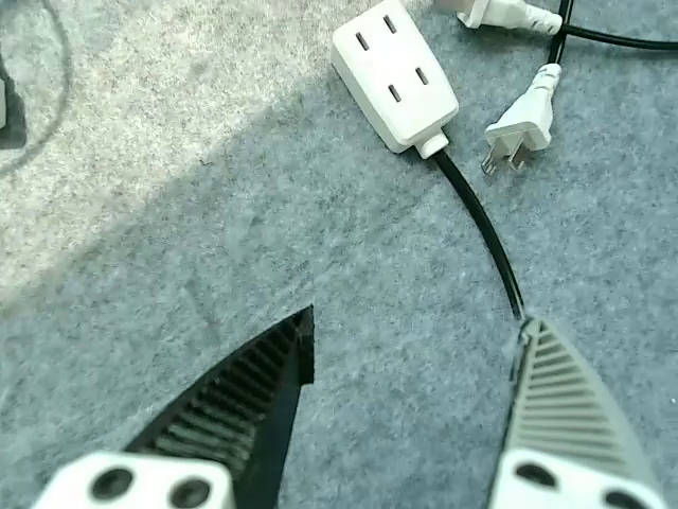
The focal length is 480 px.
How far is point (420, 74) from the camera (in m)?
0.17
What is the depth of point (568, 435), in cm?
7.8
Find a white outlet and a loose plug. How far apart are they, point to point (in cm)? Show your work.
White outlet: pixel (395, 74), depth ≈ 17.4 cm
Loose plug: pixel (518, 128), depth ≈ 18.7 cm
Difference across the image ≈ 5.2 cm
Depth difference = 18.7 - 17.4 = 1.3 cm
Total distance = √(difference across the image² + depth difference²) = √(5.2² + 1.3²) = 5.4 cm
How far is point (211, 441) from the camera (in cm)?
8.5
